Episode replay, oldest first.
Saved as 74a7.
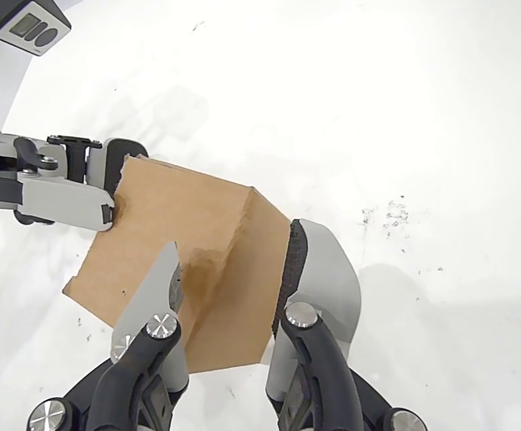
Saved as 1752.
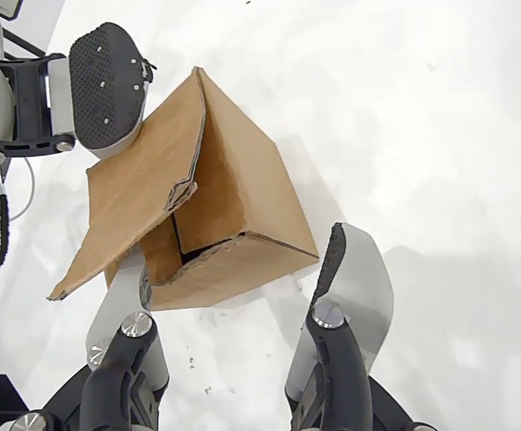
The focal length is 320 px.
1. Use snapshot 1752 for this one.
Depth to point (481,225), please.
~14.2 cm
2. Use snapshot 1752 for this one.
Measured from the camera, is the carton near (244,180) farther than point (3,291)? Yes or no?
No
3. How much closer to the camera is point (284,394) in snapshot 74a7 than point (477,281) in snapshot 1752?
5.5 cm
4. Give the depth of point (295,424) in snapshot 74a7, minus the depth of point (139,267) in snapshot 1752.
-3.6 cm
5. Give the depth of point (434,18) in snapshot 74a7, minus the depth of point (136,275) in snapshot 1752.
9.8 cm
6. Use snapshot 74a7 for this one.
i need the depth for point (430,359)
~14.3 cm
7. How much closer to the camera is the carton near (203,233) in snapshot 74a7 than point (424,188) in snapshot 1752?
2.8 cm
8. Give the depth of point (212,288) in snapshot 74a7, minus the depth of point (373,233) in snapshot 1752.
-4.2 cm
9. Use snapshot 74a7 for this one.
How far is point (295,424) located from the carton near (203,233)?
~7.7 cm
